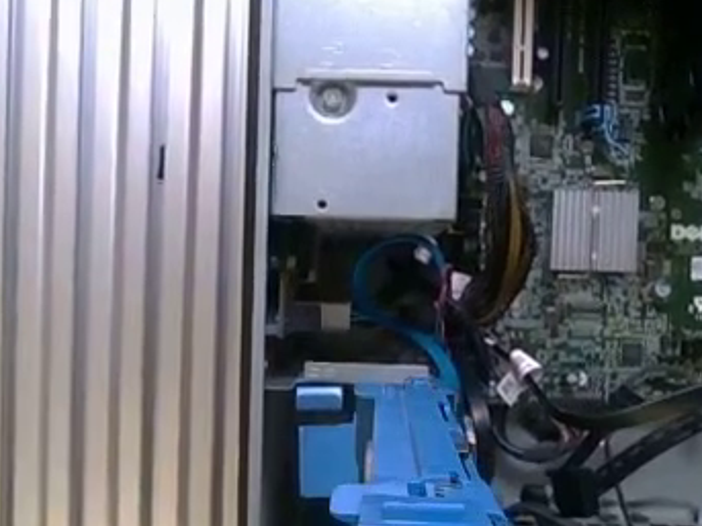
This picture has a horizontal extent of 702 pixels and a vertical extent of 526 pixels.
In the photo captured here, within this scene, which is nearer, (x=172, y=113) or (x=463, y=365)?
(x=463, y=365)

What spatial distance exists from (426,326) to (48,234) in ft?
0.741

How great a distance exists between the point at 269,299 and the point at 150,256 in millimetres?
169

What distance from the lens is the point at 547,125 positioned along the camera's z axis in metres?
0.420

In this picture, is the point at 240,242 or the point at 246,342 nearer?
the point at 246,342

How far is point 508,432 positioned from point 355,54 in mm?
231

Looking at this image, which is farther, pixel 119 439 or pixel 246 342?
pixel 119 439

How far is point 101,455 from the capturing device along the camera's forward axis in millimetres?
437

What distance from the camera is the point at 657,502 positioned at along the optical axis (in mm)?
428

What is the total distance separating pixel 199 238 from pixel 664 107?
24.6 cm

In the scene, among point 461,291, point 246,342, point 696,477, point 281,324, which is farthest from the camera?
point 696,477

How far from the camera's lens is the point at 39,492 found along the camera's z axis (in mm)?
438

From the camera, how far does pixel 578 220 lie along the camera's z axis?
1.354 ft

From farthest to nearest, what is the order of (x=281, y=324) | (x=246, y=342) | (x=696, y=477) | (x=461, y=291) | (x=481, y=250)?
(x=696, y=477)
(x=481, y=250)
(x=461, y=291)
(x=281, y=324)
(x=246, y=342)

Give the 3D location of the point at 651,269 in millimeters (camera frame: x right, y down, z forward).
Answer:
(155, 4, 419)

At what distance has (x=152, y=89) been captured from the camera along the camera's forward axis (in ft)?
1.462

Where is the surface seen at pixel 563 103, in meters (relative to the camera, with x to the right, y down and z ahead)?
(0.108, -0.080, 0.417)

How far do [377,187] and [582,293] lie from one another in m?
0.185

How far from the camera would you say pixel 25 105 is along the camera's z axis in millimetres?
445

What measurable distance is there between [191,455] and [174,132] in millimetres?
177

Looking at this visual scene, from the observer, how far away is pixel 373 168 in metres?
0.276

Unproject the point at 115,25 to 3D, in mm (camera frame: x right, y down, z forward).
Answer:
(-128, -128, 447)

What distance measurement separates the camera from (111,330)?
1.443 feet
